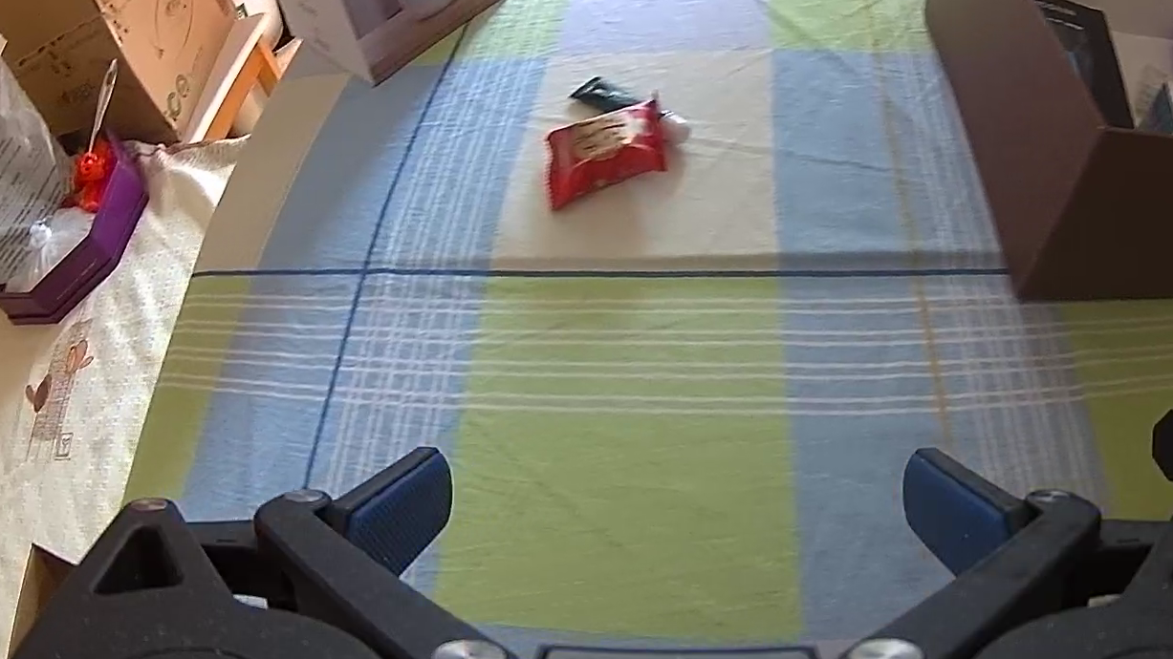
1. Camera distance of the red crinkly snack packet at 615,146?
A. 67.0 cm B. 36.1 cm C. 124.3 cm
B. 36.1 cm
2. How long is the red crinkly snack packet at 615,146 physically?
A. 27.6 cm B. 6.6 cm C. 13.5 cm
B. 6.6 cm
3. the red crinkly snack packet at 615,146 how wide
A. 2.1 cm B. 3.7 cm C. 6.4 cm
B. 3.7 cm
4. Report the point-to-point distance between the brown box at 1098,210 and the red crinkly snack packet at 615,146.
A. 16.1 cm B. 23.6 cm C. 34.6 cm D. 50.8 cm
B. 23.6 cm
